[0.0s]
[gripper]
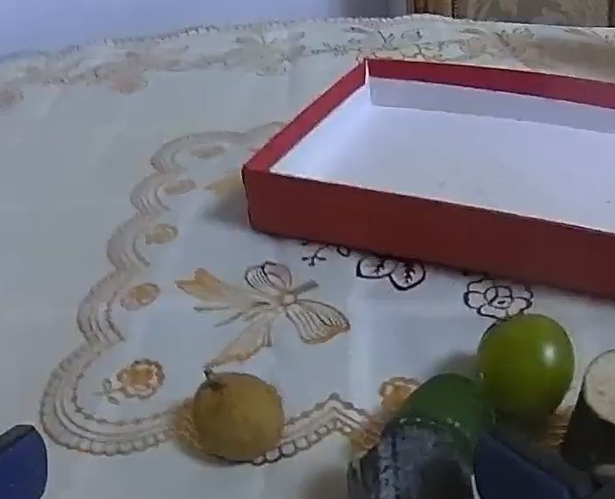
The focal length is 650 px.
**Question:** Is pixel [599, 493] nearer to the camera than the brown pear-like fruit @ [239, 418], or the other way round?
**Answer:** pixel [599, 493]

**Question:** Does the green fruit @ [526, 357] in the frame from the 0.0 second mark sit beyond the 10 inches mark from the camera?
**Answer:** nope

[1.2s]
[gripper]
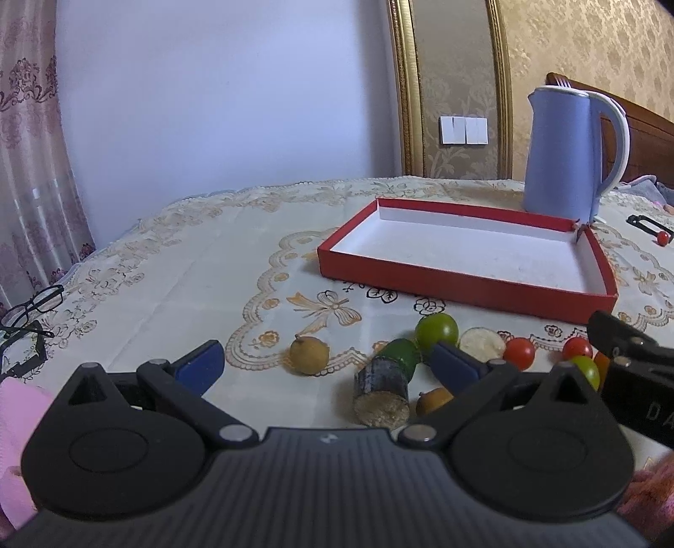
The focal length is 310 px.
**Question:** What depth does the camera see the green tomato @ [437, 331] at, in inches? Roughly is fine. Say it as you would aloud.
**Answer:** eight inches

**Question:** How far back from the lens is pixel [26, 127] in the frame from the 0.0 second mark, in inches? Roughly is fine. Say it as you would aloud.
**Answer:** nineteen inches

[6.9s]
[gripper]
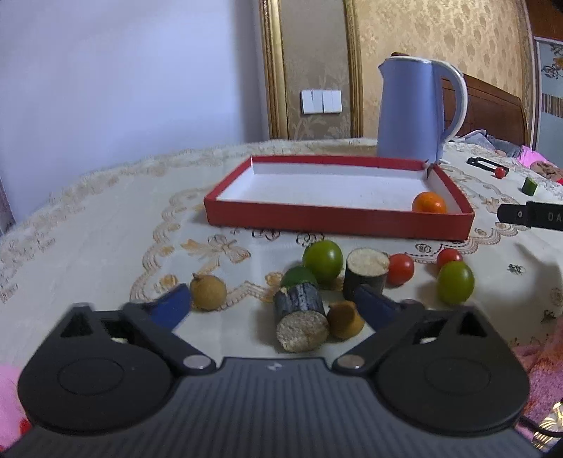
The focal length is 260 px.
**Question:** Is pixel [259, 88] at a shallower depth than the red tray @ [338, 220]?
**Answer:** nope

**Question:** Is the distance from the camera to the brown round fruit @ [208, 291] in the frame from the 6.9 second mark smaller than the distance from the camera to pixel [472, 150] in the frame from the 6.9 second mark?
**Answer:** yep

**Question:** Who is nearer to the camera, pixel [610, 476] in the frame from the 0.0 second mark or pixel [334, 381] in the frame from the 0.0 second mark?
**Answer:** pixel [610, 476] in the frame from the 0.0 second mark

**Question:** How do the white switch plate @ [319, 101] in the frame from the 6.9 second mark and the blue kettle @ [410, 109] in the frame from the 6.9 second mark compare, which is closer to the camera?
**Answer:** the blue kettle

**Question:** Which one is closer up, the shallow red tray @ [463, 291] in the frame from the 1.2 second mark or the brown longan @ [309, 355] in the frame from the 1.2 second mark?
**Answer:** the brown longan

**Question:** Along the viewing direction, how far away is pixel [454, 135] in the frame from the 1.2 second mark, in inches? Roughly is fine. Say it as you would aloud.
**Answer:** thirty-four inches

